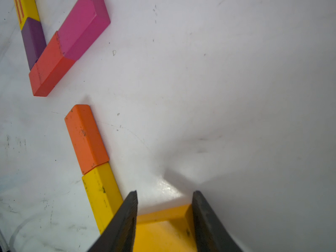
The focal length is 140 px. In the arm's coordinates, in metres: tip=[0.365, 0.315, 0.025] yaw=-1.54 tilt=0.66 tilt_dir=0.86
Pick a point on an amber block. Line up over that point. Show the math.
Amber block: pixel (163, 231)
Spot straight below the gripper: (172, 192)
Gap right in the picture: about 0.002 m
Gap up in the picture: about -0.016 m
Picture right, in the arm's axes = (cos(yaw), sin(yaw)) = (cos(-1.54), sin(-1.54)) = (0.031, -1.000)
Picture up, in the arm's axes = (-sin(yaw), cos(yaw)) = (1.000, 0.031)
Move = gap right * picture right + gap up * picture up = 0.002 * (0.031, -1.000) + (-0.016) * (1.000, 0.031) = (-0.016, -0.002) m
Goal = tip + move = (0.365, 0.315) + (-0.016, -0.002) = (0.349, 0.313) m
Length of the move = sqrt((-0.016)^2 + (-0.002)^2) = 0.016 m
Lined up before moving (within 0.02 m)? 0.016 < 0.02, so yes
